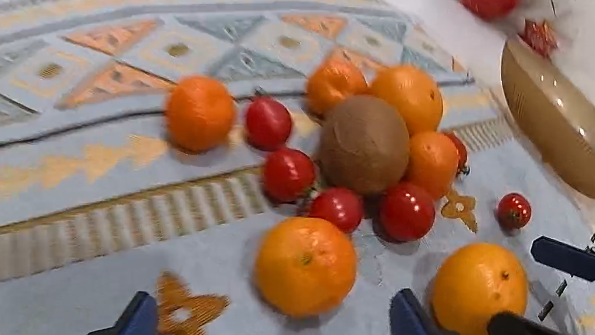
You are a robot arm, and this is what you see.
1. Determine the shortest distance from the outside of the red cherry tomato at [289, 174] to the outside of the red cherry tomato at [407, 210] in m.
0.04
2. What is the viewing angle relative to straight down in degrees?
44
